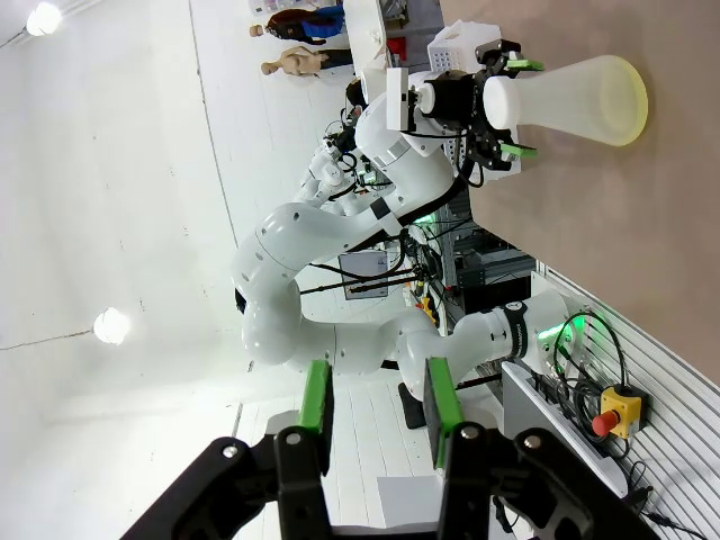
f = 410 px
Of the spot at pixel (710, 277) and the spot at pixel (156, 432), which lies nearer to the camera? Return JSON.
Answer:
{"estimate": "spot at pixel (710, 277)"}
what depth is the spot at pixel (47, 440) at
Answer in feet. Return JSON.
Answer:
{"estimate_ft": 9.7}
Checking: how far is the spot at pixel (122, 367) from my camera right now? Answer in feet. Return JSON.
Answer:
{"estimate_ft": 13.4}
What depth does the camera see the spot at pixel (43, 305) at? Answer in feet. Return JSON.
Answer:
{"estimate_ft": 12.4}
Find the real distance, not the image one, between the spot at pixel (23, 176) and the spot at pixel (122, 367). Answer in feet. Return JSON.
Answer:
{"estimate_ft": 8.4}
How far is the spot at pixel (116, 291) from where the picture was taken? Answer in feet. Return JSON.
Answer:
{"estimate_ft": 13.3}
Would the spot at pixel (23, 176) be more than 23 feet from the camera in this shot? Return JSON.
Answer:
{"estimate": false}
